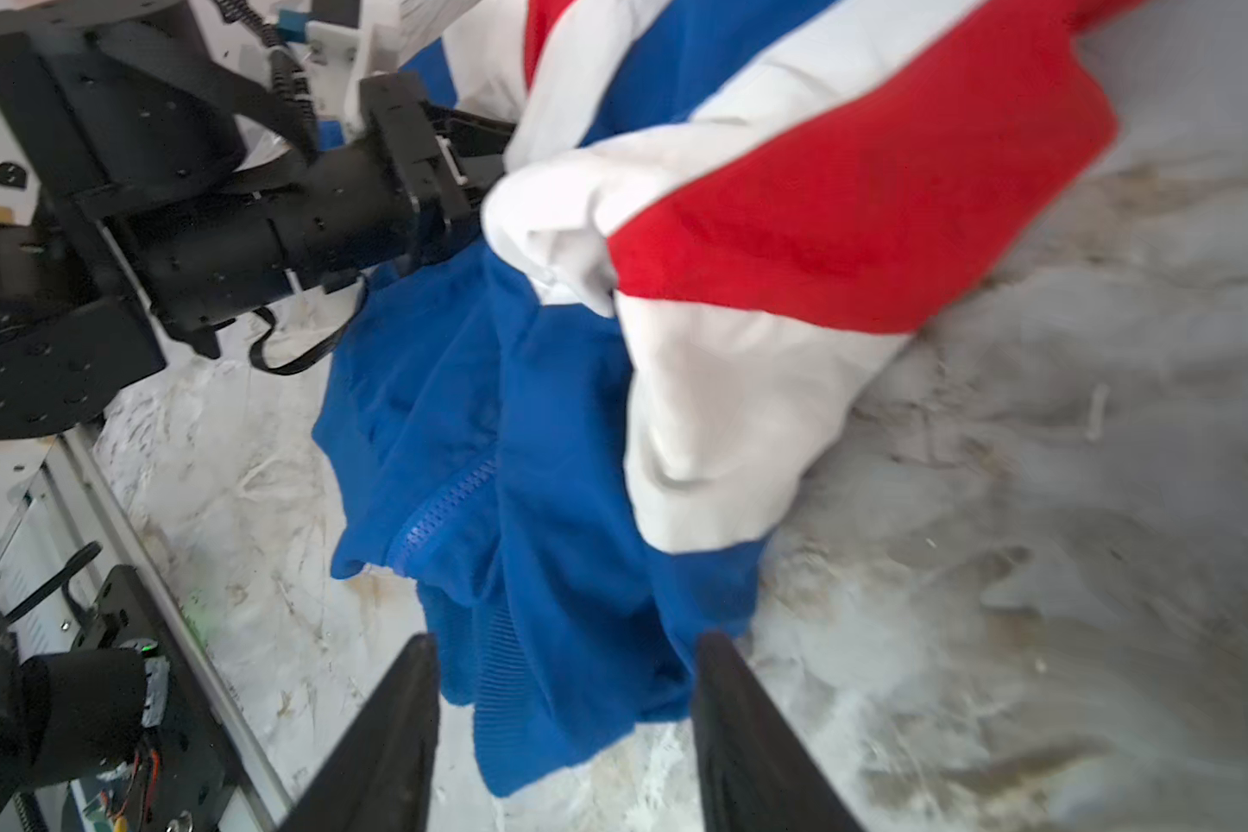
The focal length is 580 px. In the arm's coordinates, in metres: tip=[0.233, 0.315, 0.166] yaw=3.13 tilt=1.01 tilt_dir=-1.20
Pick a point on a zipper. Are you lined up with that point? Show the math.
Zipper: at (426, 520)
Where the gripper would land if it went straight down: (768, 636)
Error right in the image ≈ -0.109 m
Error up in the image ≈ 0.040 m
Image right, in the arm's axes = (cos(yaw), sin(yaw)) = (cos(3.13), sin(3.13)) = (-1.000, 0.012)
Image up, in the arm's axes = (-sin(yaw), cos(yaw)) = (-0.012, -1.000)
Move = error right * image right + error up * image up = -0.109 * (-1.000, 0.012) + 0.040 * (-0.012, -1.000) = (0.109, -0.041) m
Target = tip + move = (0.233, 0.315) + (0.109, -0.041) = (0.342, 0.274) m
Distance to move = sqrt(0.109^2 + (-0.041)^2) = 0.116 m
Lined up (within 0.02 m)? 0.116 >= 0.02, so no
